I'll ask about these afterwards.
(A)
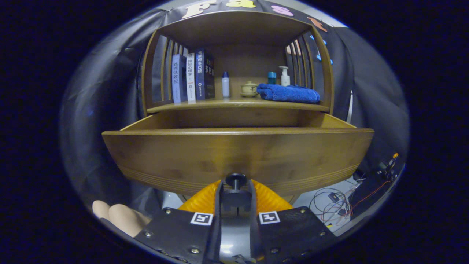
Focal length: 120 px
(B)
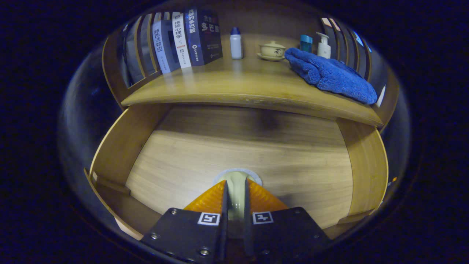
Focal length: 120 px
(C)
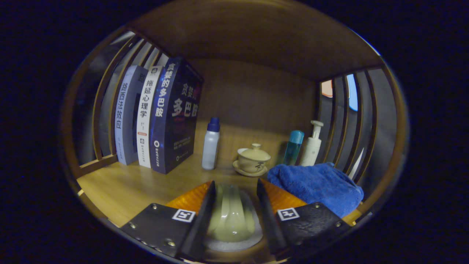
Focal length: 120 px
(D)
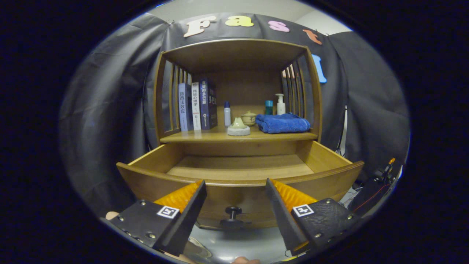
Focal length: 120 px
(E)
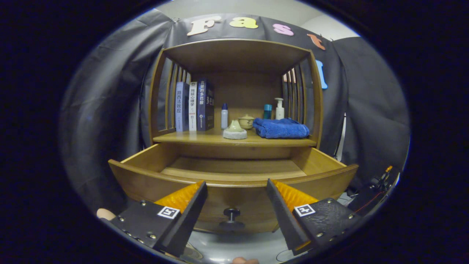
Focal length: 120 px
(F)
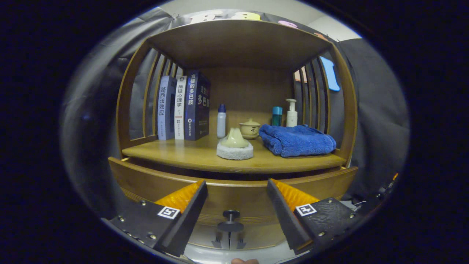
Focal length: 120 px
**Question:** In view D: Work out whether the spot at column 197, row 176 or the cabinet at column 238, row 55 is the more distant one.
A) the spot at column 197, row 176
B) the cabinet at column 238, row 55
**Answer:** B) the cabinet at column 238, row 55

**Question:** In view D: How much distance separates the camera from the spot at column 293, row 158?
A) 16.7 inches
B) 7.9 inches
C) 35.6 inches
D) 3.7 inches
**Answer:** A) 16.7 inches

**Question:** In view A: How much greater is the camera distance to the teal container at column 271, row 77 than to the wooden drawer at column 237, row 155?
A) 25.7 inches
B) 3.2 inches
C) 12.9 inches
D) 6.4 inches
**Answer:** C) 12.9 inches

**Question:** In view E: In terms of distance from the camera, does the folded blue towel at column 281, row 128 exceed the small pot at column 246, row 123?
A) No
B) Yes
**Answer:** A) No

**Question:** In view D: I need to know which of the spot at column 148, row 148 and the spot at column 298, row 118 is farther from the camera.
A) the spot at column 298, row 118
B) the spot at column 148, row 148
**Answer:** B) the spot at column 148, row 148

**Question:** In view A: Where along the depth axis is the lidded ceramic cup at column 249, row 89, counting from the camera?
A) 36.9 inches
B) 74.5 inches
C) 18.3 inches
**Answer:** C) 18.3 inches

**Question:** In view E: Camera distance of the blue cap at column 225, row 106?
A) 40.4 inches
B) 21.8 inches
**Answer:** B) 21.8 inches

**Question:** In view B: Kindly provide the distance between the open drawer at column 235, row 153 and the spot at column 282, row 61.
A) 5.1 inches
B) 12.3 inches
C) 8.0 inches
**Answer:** B) 12.3 inches

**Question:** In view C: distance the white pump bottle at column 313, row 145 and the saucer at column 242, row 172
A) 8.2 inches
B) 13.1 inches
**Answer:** A) 8.2 inches

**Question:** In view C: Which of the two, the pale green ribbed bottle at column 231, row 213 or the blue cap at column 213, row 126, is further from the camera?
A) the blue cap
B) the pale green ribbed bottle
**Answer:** A) the blue cap

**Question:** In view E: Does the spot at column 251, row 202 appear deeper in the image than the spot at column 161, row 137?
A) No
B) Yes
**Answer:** A) No

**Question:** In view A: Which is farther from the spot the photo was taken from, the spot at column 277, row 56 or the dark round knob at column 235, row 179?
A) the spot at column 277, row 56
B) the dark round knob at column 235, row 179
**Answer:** A) the spot at column 277, row 56

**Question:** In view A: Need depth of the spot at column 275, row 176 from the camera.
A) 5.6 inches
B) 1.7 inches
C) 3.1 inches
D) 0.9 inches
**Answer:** A) 5.6 inches

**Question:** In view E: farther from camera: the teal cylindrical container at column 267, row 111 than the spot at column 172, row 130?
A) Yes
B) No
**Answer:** A) Yes

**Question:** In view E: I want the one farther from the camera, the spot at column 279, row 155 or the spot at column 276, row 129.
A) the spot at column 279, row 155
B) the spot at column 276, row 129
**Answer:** A) the spot at column 279, row 155

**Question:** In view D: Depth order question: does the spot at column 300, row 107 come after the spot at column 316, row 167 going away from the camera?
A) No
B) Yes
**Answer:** B) Yes

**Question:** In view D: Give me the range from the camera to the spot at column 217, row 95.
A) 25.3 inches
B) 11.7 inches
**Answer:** A) 25.3 inches

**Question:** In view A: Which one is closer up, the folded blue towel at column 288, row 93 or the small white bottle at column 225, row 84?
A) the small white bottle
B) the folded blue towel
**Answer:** B) the folded blue towel

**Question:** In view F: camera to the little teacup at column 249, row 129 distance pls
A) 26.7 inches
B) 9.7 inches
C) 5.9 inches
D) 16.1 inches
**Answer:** D) 16.1 inches

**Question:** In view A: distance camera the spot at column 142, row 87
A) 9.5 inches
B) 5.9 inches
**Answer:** A) 9.5 inches

